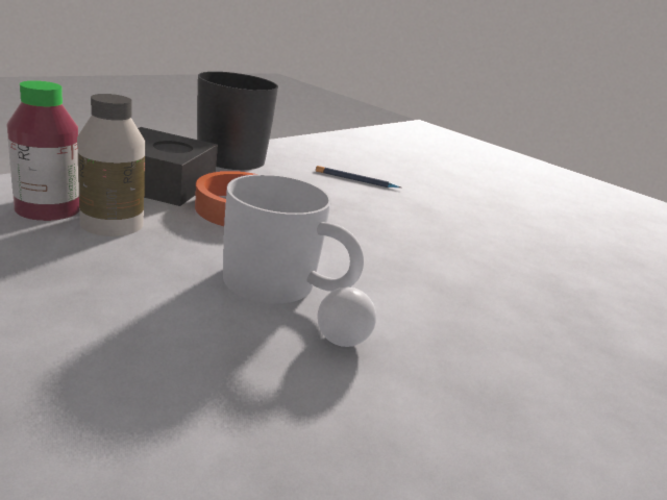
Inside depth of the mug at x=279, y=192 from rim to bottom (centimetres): 7.2
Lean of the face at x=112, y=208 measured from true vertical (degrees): 0
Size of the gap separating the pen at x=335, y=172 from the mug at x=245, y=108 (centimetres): 6.3
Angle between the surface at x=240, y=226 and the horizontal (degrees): 89
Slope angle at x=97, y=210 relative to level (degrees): 90
